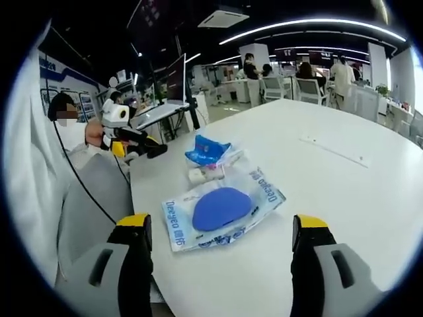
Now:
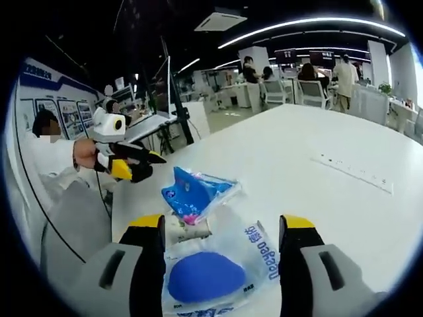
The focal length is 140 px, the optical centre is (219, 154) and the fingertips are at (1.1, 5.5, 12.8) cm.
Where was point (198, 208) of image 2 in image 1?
[217, 158]
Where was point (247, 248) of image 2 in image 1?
[251, 183]
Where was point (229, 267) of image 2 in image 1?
[239, 197]
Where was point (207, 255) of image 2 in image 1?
[223, 191]
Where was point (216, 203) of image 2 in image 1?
[229, 155]
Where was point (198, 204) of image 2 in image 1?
[216, 156]
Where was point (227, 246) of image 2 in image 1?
[237, 183]
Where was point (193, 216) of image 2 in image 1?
[213, 164]
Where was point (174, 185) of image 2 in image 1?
[194, 150]
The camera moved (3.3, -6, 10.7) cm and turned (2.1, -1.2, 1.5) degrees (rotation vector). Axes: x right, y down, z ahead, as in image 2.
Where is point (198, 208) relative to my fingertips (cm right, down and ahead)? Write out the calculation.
In image 1: (217, 158)
Lens distortion: small
Corrected for the turn = (217, 158) rotated by (-2.1, 1.2, -1.5) degrees = (220, 163)
Shift in y = 163 - 208 = -45 px
Pixels from centre = 163 - 154 = 9 px
Depth = (focal length · move down - pixels from centre · move ahead) / shift = (140 · (-6) - 9 · 10.7) / (-45) = (-840 - 96.3) / (-45) = -936.3 / (-45) = 20.8 cm
Right of the camera ≈ -3.3 cm
Down from the camera ≈ 8.6 cm
Offset = (right, down, depth) - fingertips = (-3.3, 8.6, 20.8) - (1.1, 5.5, 12.8) = (-4.4, 3.1, 8.0) cm
Between the fingers? no
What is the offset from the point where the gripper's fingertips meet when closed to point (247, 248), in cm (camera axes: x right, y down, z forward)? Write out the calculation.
In image 1: (251, 183)
Lens distortion: too large to triangulate
Estimated depth ≈ 15.2 cm
Right of the camera ≈ 3.7 cm
Down from the camera ≈ 12.6 cm
Offset = (right, down, depth) - fingertips = (3.7, 12.6, 15.2) - (1.1, 5.5, 12.8) = (2.6, 7.1, 2.4) cm
Between the fingers? no
